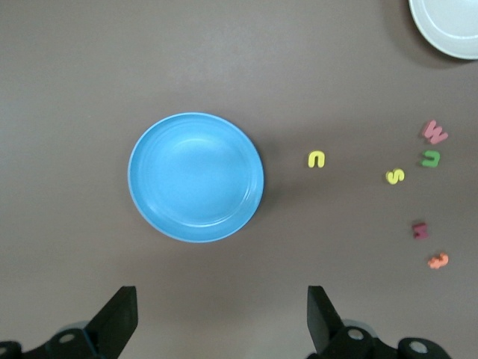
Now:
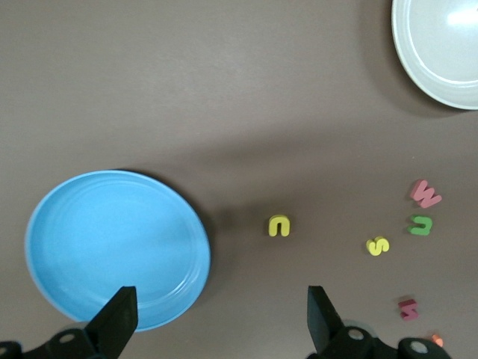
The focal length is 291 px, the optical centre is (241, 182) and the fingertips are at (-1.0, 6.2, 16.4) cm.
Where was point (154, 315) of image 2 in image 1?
[219, 230]
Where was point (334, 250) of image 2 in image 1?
[359, 179]
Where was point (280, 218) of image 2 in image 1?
[317, 152]
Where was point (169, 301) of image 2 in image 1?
[230, 218]
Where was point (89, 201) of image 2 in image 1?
[172, 139]
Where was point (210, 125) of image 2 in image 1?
[264, 78]
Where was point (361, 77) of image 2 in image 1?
[382, 37]
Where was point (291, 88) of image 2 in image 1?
[327, 48]
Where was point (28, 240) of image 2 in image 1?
[129, 168]
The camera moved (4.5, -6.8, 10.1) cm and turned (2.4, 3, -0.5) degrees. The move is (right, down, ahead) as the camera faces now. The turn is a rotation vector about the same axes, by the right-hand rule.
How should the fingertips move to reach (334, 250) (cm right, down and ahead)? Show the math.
Same point in image 1: (359, 179)
Lens distortion: small
Without the rotation = (359, 179) rotated by (-2.4, -3, 0.5) degrees = (342, 192)
Disparity in y = 192 - 250 = -58 px
Pixels from centre = 192 - 182 = 10 px
Depth = (focal length * move down - pixels from centre * move ahead) / disparity = (291 * (-6.8) - 10 * 10.1) / (-58) = (-1978.8 - 101) / (-58) = -2079.8 / (-58) = 35.9 cm
Right of the camera = (x - centre x) * depth / focal length = (334 - 241) * 35.9 / 291 = 11.5 cm
Down from the camera = (y - centre y) * depth / focal length = (250 - 182) * 35.9 / 291 = 8.4 cm
From the fingertips = (right, down, depth) - fingertips = (11.5, 8.4, 35.9) - (-1.0, 6.2, 16.4) = (12.5, 2.2, 19.5) cm
If I closed now, would that point be between the fingertips? no
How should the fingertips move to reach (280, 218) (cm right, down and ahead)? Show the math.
Same point in image 1: (317, 152)
Lens distortion: small
Without the rotation = (317, 152) rotated by (-2.4, -3, 0.5) degrees = (301, 165)
Disparity in y = 165 - 218 = -53 px
Pixels from centre = 165 - 182 = -17 px
Depth = (focal length * move down - pixels from centre * move ahead) / disparity = (291 * (-6.8) - (-17) * 10.1) / (-53) = (-1978.8 - (-171.7)) / (-53) = -1807.1 / (-53) = 34.1 cm
Right of the camera = (x - centre x) * depth / focal length = (280 - 241) * 34.1 / 291 = 4.6 cm
Down from the camera = (y - centre y) * depth / focal length = (218 - 182) * 34.1 / 291 = 4.2 cm
From the fingertips = (right, down, depth) - fingertips = (4.6, 4.2, 34.1) - (-1.0, 6.2, 16.4) = (5.6, -2.0, 17.7) cm
If I closed now, would that point be between the fingertips? no
